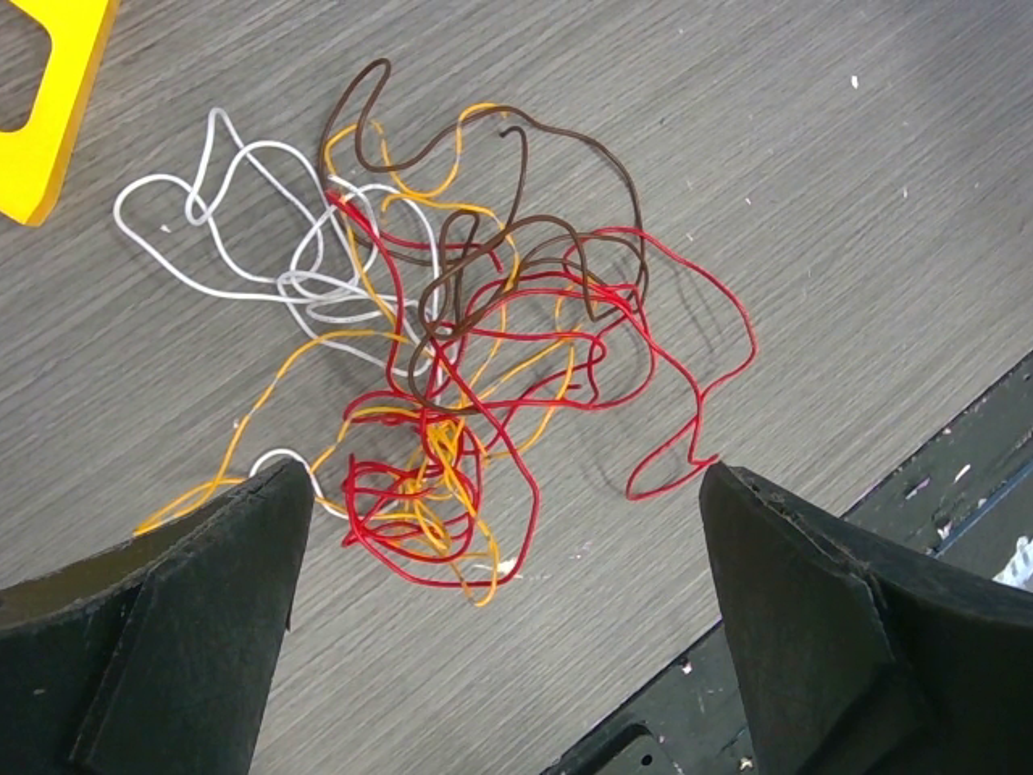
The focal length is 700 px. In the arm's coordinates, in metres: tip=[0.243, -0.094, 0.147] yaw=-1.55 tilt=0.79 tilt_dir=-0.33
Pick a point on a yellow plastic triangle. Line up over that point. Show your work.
Yellow plastic triangle: at (4, 165)
Going straight down, the gripper lands at: (422, 401)
Gap right in the picture ≈ -0.123 m
Gap up in the picture ≈ 0.076 m
Picture right, in the arm's axes = (cos(yaw), sin(yaw)) = (cos(-1.55), sin(-1.55)) = (0.021, -1.000)
Picture up, in the arm's axes = (-sin(yaw), cos(yaw)) = (1.000, 0.021)
Move = gap right × picture right + gap up × picture up = -0.123 × (0.021, -1.000) + 0.076 × (1.000, 0.021) = (0.073, 0.125) m
Goal = tip + move = (0.243, -0.094) + (0.073, 0.125) = (0.316, 0.031) m
Length of the move = √(0.073² + 0.125²) = 0.145 m
Lined up to begin with (within 0.02 m)? 0.145 ≥ 0.02, so no
